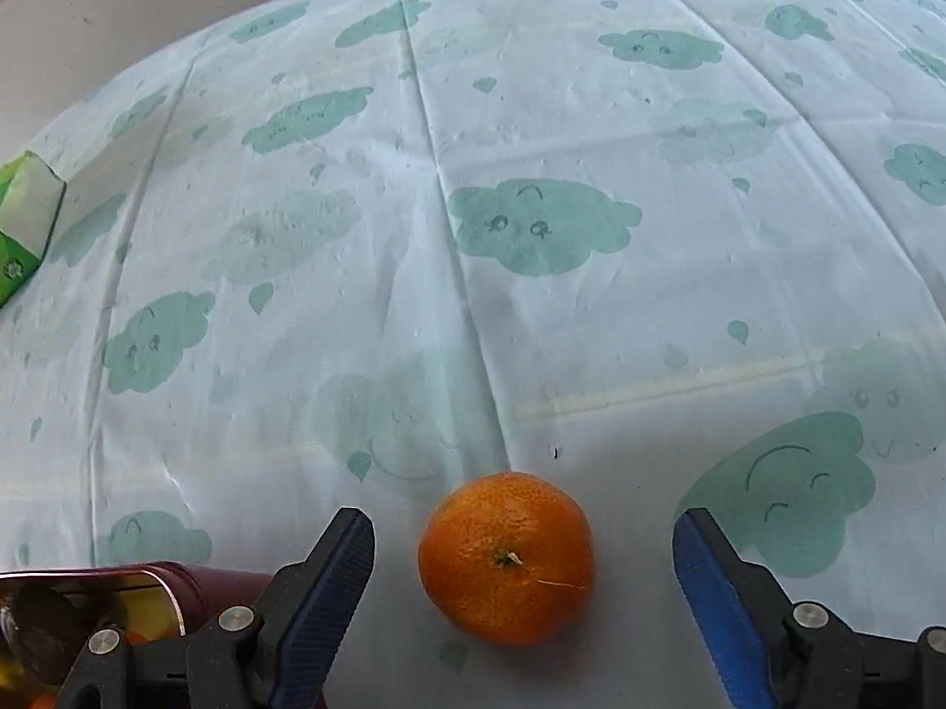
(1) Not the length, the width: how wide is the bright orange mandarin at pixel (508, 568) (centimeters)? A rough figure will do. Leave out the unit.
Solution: 4
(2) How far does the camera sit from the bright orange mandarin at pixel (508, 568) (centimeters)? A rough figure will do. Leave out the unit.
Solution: 10
